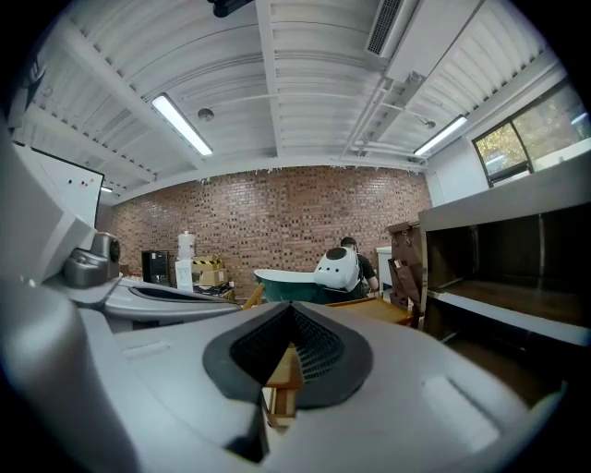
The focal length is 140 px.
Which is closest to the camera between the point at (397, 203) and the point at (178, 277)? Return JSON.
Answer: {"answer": "point at (178, 277)"}
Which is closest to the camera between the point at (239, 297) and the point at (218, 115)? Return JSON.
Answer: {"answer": "point at (218, 115)"}
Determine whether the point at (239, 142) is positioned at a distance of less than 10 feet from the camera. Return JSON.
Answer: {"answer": true}
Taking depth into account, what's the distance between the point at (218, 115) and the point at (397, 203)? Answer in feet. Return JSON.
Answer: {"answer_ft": 11.6}
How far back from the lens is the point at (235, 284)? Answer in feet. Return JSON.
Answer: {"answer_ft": 7.5}
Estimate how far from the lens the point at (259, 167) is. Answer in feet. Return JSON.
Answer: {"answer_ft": 8.0}
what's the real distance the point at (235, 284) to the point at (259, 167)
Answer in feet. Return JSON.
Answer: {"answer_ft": 7.1}
